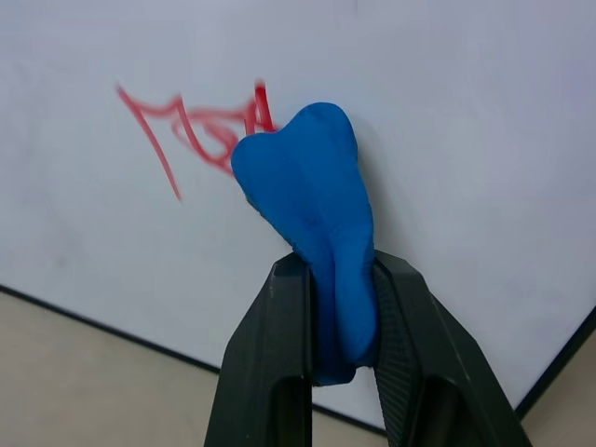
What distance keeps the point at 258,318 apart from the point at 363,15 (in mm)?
79

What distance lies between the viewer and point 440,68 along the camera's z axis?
94 millimetres

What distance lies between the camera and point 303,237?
0.091 metres

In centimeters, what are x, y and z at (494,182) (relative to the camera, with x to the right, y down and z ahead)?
(5.6, -1.1, 10.2)

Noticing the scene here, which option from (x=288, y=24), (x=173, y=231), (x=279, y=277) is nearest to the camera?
(x=279, y=277)

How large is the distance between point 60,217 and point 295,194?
0.105m

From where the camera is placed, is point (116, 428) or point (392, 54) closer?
point (392, 54)

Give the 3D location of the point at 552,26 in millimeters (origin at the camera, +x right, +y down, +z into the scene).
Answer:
(61, -46, 85)

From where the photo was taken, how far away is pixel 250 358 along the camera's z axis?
0.210ft

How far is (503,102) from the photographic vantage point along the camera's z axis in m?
0.094

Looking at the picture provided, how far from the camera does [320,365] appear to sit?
81 mm

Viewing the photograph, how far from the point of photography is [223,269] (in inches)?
5.38

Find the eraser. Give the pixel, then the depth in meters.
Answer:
(312, 209), 0.095 meters

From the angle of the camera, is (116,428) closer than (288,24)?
No

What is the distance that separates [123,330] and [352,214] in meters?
0.128

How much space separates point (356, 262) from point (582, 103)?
6.9 cm

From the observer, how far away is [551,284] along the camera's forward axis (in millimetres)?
111

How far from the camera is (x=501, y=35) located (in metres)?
0.088
